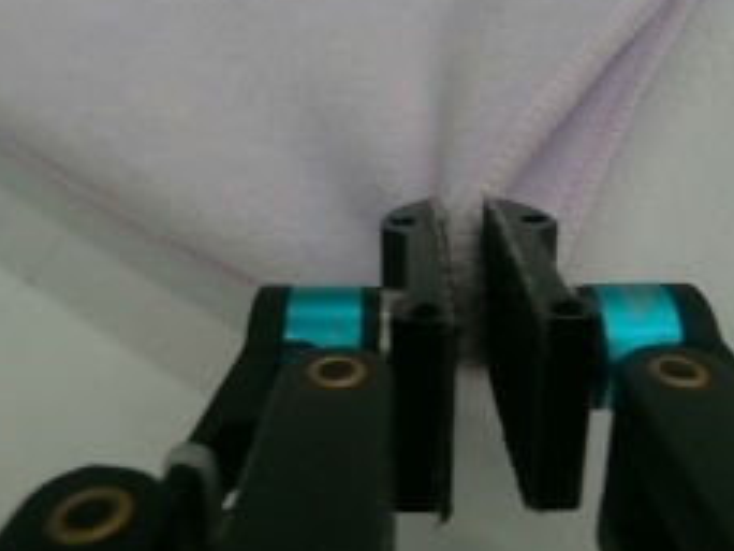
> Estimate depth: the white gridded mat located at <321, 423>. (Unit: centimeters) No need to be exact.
not visible
> Camera distance of the point at <606, 24> (centimeters)? No need to be exact.
15
> What depth does the camera see the point at <230, 546> at (centimeters)? No need to be exact.
5
